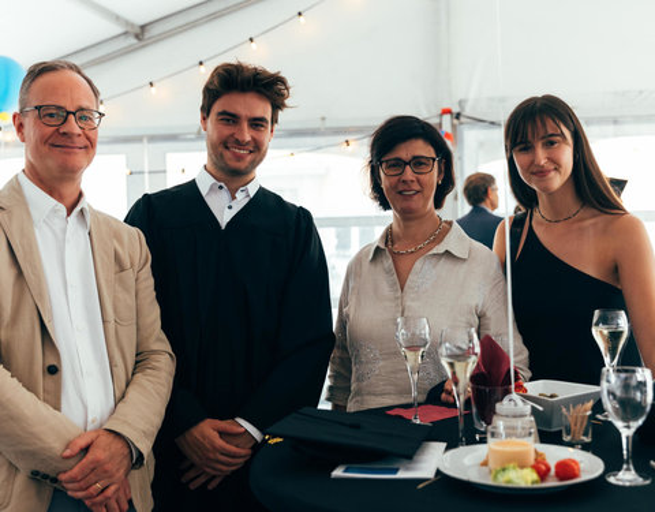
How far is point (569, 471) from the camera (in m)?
1.090
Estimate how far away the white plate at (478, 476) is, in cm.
115.7
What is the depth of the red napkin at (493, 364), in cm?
143.8
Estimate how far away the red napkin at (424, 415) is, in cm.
163.5
